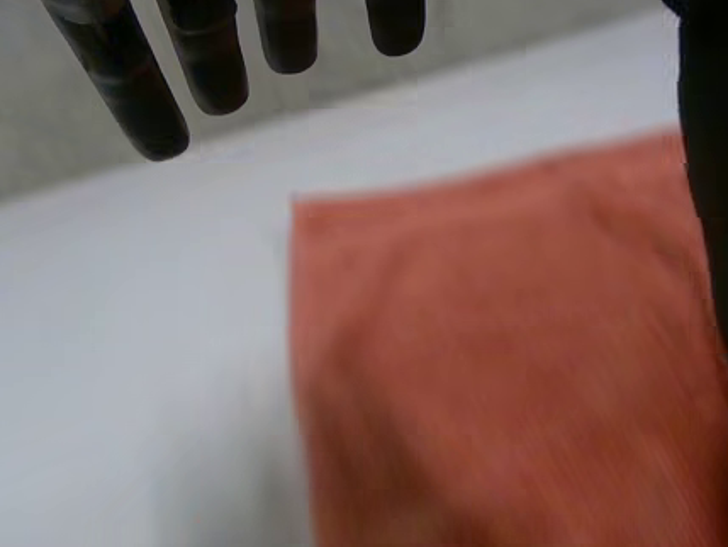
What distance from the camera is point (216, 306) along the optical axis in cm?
41.4

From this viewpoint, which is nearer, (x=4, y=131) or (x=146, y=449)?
(x=146, y=449)

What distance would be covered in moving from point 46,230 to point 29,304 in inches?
6.34

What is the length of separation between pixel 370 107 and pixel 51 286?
0.40 meters

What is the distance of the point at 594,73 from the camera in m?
0.73

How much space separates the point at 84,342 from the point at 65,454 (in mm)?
99

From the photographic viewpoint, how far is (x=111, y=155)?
75.0cm

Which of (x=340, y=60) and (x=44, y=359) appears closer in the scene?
(x=44, y=359)

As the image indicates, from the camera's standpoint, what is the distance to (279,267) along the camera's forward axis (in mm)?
441

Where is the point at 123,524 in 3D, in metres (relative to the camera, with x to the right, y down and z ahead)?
(-0.101, 0.106, 0.284)

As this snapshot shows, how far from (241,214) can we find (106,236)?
0.12 m

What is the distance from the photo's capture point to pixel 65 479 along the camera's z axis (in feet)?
1.03

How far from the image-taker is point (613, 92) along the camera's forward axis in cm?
67.1

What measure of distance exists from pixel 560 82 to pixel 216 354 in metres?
0.52

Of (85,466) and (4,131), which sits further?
(4,131)

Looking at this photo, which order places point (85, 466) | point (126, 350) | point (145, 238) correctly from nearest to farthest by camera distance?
point (85, 466), point (126, 350), point (145, 238)

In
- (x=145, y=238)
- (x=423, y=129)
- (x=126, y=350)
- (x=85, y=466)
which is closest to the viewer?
(x=85, y=466)

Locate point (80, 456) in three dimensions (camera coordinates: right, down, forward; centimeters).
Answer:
(-13.5, 8.7, 32.5)

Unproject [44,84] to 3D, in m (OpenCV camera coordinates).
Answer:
(-0.320, -0.190, 0.706)

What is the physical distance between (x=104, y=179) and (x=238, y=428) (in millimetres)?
498

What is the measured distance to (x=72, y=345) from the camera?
412 mm

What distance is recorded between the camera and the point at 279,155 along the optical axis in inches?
26.14

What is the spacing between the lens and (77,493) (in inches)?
11.98
